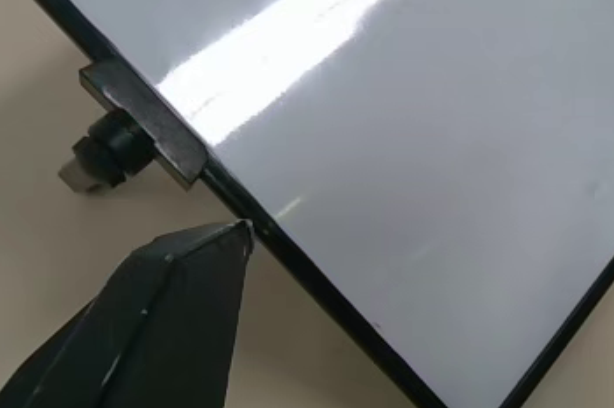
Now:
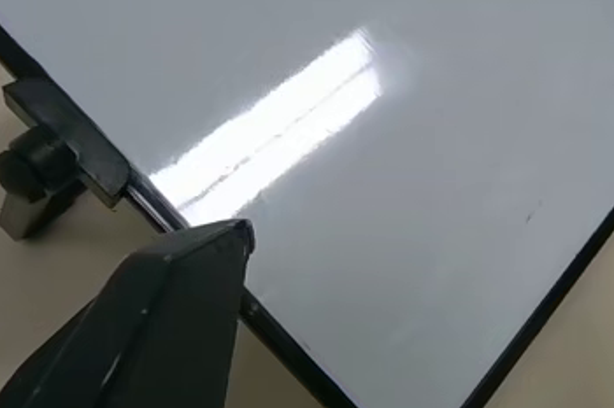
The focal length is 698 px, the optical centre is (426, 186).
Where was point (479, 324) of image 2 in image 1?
[539, 299]
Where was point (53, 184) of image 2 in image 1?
[131, 168]
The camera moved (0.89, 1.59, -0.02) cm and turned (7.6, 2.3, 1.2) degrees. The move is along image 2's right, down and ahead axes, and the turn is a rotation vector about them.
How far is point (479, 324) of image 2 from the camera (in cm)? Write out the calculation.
In image 1: (539, 299)
Lens distortion: small
Without the rotation = (539, 299) rotated by (-7.6, -2.3, -1.2) degrees = (517, 394)
Disparity in y = 394 - 324 = 70 px
Pixels from centre = 394 - 186 = 208 px
Depth = (focal length * move down - pixels from centre * move ahead) / disparity = (698 * 1.59 - 208 * (-0.02)) / 70 = (1109.82 - (-4.16)) / 70 = 1113.98 / 70 = 15.9 cm
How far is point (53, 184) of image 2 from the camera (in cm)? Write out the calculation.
In image 1: (131, 168)
Lens distortion: small
Without the rotation = (131, 168) rotated by (-7.6, -2.3, -1.2) degrees = (96, 268)
Disparity in y = 268 - 184 = 84 px
Pixels from centre = 268 - 186 = 82 px
Depth = (focal length * move down - pixels from centre * move ahead) / disparity = (698 * 1.59 - 82 * (-0.02)) / 84 = (1109.82 - (-1.64)) / 84 = 1111.46 / 84 = 13.2 cm
